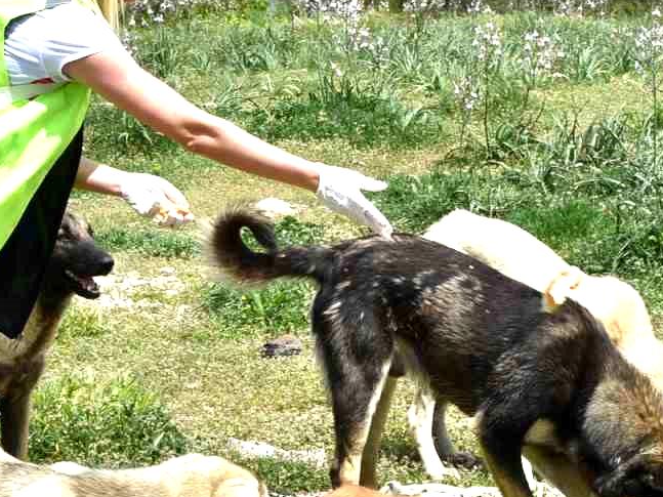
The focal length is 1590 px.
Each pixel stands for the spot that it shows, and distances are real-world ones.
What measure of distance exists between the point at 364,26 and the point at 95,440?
1144 cm

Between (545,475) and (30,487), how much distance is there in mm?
3032

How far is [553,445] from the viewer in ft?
20.7

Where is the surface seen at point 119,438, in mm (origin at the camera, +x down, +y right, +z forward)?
(894, -998, 7525)

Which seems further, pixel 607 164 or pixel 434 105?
pixel 434 105

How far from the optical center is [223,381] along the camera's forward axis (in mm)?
8919

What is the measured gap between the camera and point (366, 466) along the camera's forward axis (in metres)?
6.93

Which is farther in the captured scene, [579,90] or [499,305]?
[579,90]

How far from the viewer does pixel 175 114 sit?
4.47 meters

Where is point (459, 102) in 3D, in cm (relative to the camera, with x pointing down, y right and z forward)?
(-139, 122, 1515)

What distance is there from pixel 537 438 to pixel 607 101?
397 inches

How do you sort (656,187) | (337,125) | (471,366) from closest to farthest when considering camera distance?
(471,366) → (656,187) → (337,125)

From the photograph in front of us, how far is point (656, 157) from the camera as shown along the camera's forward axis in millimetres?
11861

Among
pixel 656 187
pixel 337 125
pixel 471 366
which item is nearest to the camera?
pixel 471 366

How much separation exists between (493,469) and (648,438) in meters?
0.64

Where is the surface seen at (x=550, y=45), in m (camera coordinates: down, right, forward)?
(-2.25, 2.43, 17.60)

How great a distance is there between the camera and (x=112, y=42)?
14.6 feet

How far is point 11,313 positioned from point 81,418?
2.73m

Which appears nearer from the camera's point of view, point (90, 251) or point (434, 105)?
point (90, 251)

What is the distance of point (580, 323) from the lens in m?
6.34

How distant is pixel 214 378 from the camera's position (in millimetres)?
8984

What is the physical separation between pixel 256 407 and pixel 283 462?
1.11 meters

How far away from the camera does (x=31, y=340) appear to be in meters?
6.56
